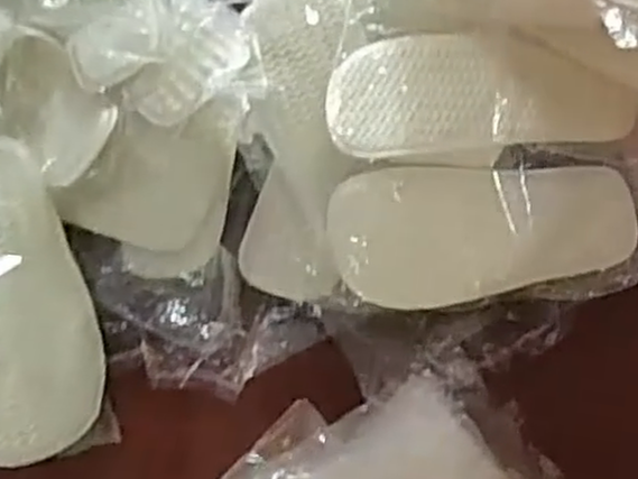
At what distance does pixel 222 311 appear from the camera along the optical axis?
2.161 feet

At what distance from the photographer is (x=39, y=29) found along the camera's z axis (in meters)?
0.718

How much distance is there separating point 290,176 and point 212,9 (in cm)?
14.9

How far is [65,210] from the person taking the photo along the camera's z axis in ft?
2.238

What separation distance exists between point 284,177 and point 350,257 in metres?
0.096

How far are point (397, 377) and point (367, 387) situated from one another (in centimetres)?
2.3

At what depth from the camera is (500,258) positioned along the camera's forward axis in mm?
606

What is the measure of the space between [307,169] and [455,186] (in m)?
0.116

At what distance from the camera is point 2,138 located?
68.6 centimetres

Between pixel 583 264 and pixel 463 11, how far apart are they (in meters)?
0.206

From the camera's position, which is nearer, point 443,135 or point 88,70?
point 443,135

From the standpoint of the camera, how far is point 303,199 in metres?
0.648

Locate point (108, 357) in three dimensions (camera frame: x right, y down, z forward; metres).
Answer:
(-0.155, 0.088, 0.678)

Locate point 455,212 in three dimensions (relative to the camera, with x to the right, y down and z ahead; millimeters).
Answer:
(99, -20, 599)

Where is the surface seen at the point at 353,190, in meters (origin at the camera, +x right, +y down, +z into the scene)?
(0.026, -0.036, 0.603)

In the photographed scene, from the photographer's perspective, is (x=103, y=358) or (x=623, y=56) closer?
(x=623, y=56)

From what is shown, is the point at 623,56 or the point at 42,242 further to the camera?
the point at 42,242

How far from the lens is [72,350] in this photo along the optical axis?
66.3 centimetres

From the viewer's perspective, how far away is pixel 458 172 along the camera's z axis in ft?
1.956

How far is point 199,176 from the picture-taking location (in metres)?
0.682

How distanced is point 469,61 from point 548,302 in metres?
0.192
